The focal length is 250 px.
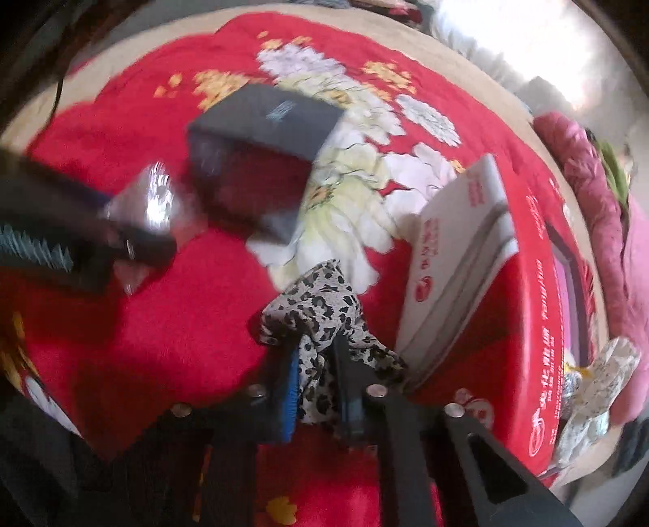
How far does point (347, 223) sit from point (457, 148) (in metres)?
0.23

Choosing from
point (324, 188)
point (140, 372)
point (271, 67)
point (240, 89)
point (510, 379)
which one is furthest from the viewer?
point (271, 67)

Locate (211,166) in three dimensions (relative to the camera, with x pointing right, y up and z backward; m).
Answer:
(-0.059, 0.060, -0.118)

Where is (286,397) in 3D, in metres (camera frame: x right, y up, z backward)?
(-0.011, -0.039, -0.075)

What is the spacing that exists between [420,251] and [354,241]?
4.4 centimetres

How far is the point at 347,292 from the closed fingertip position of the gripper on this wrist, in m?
0.03

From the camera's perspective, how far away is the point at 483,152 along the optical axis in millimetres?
291

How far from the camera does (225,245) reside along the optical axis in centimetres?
14.7

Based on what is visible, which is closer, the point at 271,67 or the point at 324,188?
the point at 324,188

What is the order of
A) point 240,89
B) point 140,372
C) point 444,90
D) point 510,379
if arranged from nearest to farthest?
1. point 510,379
2. point 140,372
3. point 240,89
4. point 444,90

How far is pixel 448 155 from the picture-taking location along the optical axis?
247mm

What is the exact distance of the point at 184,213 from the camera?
0.14 m

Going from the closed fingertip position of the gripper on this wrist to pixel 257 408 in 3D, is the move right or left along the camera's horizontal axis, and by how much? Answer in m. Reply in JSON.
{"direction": "left", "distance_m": 0.021}

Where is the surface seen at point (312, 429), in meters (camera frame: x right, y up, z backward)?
(-0.004, -0.075, -0.108)

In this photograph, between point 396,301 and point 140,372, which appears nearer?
point 140,372

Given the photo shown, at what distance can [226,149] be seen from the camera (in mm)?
106

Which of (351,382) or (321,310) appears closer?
(351,382)

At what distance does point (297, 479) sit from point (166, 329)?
0.10 meters

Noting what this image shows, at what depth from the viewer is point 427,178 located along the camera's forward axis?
0.679 ft

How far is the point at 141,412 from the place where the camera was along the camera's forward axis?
3.64 inches

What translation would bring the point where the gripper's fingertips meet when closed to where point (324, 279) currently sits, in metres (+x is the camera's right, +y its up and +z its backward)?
(0.002, 0.035, -0.003)

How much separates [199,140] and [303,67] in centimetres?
28.5

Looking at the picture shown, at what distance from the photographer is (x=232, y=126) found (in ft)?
0.34

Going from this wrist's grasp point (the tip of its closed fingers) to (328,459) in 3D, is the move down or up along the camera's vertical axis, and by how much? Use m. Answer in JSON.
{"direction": "down", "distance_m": 0.056}

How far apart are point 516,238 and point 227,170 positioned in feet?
0.48

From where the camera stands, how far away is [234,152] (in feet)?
0.35

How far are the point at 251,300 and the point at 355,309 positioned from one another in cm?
5.8
